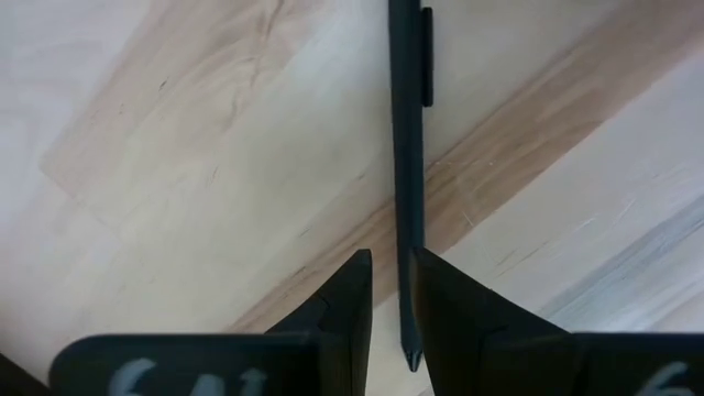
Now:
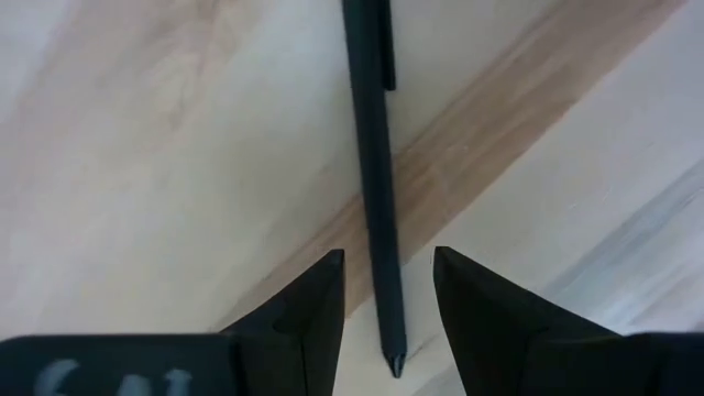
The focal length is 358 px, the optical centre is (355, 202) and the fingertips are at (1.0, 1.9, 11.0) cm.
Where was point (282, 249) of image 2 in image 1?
[315, 246]
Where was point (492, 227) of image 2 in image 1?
[509, 237]
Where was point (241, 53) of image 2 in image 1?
[293, 65]
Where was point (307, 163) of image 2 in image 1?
[344, 169]
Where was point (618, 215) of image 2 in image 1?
[630, 233]
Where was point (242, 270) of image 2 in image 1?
[277, 263]
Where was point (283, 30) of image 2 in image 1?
[332, 45]
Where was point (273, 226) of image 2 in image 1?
[309, 224]
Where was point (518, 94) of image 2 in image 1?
[544, 115]
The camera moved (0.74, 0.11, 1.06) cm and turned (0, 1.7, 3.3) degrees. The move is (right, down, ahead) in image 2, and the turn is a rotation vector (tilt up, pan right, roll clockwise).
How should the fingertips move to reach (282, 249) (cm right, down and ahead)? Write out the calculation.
Match in image 1: (315, 246)
Lens distortion: small
With the camera's turn undone = (315, 246) rotated by (0, -1.7, -3.3) degrees = (307, 249)
Shift in x = 307 - 282 = 25 px
Pixels from centre = 307 - 355 = -48 px
Depth = (focal length × move right - pixels from centre × move ahead) / shift = (358 × 0.74 - (-48) × 1.06) / 25 = (264.92 - (-50.88)) / 25 = 315.8 / 25 = 12.6 cm
Right of the camera = (x - centre x) × depth / focal length = (282 - 355) × 12.6 / 358 = -2.6 cm
Down from the camera = (y - centre y) × depth / focal length = (249 - 202) × 12.6 / 358 = 1.7 cm
From the fingertips = (right, down, depth) - fingertips = (-2.6, 1.7, 12.6) - (1.0, 1.9, 11.0) = (-3.6, -0.2, 1.6) cm
Between the fingers? no
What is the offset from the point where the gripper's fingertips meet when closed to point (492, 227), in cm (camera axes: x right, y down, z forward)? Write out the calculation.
Match in image 1: (509, 237)
Lens distortion: small
With the camera's turn undone = (509, 237) rotated by (0, -1.7, -3.3) degrees = (498, 228)
Shift in x = 498 - 492 = 6 px, too small to triangulate
Depth ≈ 12.2 cm
Right of the camera = (x - centre x) × depth / focal length = (492 - 355) × 12.2 / 358 = 4.7 cm
Down from the camera = (y - centre y) × depth / focal length = (227 - 202) × 12.2 / 358 = 0.9 cm
From the fingertips = (right, down, depth) - fingertips = (4.7, 0.9, 12.2) - (1.0, 1.9, 11.0) = (3.7, -1.0, 1.2) cm
Between the fingers? no
